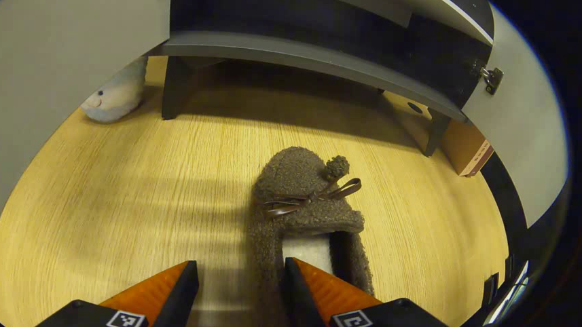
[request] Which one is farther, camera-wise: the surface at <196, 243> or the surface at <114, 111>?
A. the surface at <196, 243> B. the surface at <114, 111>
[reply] B. the surface at <114, 111>
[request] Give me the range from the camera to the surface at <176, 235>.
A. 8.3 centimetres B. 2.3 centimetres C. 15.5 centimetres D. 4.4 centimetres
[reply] C. 15.5 centimetres
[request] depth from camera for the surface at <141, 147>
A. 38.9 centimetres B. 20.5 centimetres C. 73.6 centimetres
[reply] B. 20.5 centimetres
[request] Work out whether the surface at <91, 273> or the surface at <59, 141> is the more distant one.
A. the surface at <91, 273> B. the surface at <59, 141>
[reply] B. the surface at <59, 141>
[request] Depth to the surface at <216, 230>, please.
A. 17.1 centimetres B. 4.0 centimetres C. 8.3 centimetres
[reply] A. 17.1 centimetres
